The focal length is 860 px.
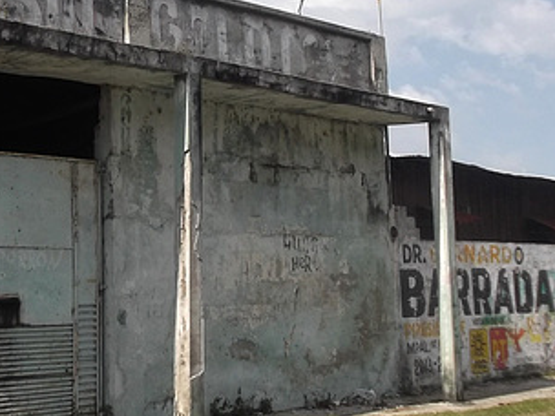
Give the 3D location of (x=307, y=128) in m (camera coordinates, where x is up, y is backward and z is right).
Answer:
(1.08, -11.76, 0.40)

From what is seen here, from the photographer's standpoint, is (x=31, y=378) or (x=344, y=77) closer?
(x=31, y=378)

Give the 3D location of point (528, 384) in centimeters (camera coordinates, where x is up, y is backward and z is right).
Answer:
(-272, -1410, 385)

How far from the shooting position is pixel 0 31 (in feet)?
24.1

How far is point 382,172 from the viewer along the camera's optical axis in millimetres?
12816

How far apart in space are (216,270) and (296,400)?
2117mm

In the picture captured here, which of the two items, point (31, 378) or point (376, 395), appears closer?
point (31, 378)

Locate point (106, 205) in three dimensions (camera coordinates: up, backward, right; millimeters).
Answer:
(27, -9497, -1915)

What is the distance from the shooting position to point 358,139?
12.5 metres

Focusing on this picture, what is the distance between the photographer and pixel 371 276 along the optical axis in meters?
12.4

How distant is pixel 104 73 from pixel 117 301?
8.30 ft

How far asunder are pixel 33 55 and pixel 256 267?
167 inches

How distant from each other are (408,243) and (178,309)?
5.38 metres

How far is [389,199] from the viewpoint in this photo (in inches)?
511

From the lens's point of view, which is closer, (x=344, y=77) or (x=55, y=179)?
(x=55, y=179)

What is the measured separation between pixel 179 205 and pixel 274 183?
2.66 meters

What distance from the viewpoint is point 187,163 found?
876 cm

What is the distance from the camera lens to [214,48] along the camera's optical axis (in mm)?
10529

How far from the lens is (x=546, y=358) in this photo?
15.4 metres

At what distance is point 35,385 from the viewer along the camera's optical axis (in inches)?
345

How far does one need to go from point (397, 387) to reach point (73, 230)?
563cm
